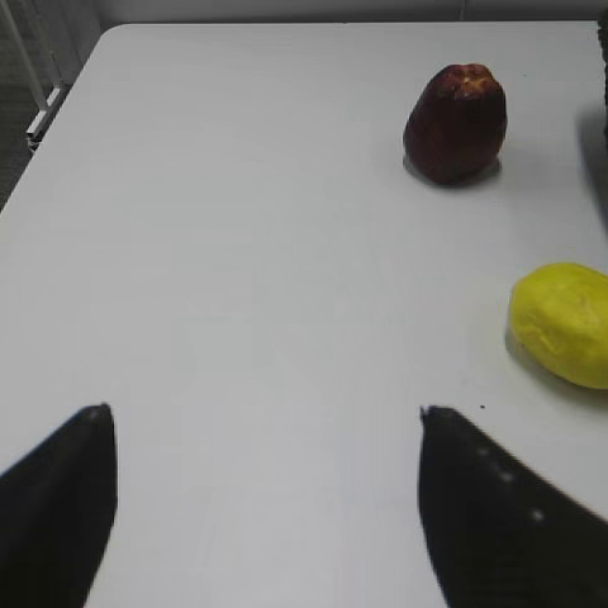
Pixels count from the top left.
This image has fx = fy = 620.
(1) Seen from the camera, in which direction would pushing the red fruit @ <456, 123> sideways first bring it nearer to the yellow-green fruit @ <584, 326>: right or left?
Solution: Right.
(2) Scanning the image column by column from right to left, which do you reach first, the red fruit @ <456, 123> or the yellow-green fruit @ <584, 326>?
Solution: The yellow-green fruit.
